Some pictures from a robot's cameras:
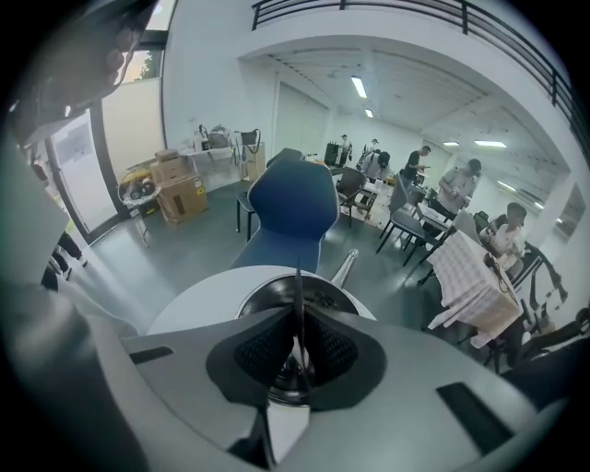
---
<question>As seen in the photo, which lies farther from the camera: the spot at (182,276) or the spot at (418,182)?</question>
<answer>spot at (418,182)</answer>
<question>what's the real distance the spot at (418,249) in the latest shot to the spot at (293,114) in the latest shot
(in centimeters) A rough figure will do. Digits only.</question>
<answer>486</answer>
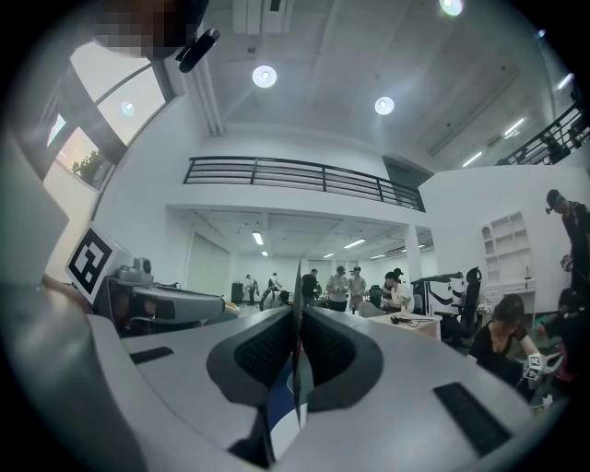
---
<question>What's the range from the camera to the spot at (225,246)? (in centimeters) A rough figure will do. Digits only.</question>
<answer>608</answer>
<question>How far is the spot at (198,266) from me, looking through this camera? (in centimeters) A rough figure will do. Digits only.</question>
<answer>404</answer>
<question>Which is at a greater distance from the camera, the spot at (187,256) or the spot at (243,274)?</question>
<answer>spot at (243,274)</answer>
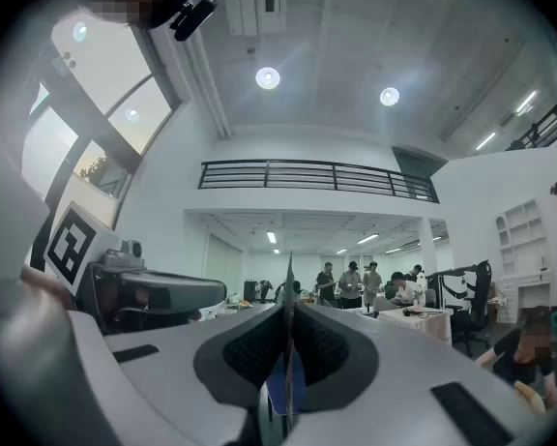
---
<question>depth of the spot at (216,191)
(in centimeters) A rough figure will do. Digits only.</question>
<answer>325</answer>
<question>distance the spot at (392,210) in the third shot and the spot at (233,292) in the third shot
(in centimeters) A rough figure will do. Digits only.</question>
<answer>699</answer>
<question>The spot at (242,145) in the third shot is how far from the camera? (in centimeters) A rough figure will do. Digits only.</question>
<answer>419</answer>
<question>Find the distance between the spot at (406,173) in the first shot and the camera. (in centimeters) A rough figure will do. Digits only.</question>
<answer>283</answer>
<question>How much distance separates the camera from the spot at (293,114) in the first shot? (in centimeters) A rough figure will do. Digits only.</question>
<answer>351</answer>
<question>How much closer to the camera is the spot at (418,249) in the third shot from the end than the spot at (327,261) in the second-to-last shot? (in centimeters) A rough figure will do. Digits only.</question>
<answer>694</answer>
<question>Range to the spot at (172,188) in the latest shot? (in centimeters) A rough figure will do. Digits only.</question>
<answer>276</answer>
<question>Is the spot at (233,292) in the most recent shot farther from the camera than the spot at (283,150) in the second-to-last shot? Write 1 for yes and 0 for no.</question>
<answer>1</answer>
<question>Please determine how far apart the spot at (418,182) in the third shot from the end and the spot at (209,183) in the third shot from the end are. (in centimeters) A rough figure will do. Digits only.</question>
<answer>607</answer>
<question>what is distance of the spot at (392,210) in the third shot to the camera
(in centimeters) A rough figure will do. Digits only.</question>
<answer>291</answer>
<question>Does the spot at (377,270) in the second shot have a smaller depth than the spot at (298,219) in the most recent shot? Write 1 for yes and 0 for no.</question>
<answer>0</answer>
